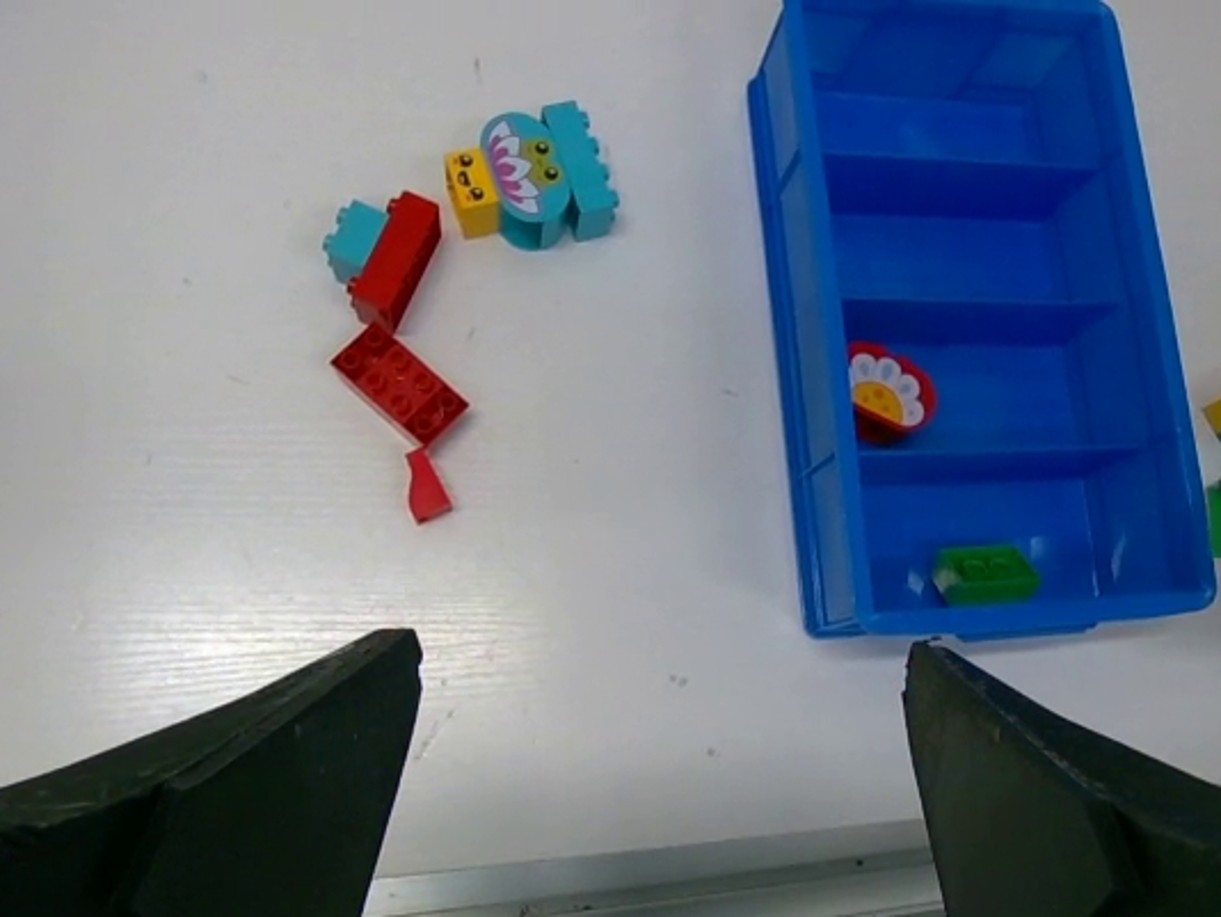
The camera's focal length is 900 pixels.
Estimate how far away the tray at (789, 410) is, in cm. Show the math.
True span ≈ 20.8 cm
Edges: (773, 334), (1166, 291)
Span in the image = √((1166 - 773)² + (334 - 291)²) = 395 px
Distance = focal length · true span / span in the image = 900 · 20.8 / 395 = 47.4 cm
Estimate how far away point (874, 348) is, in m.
0.482
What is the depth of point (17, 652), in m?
0.405
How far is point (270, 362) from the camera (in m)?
0.450
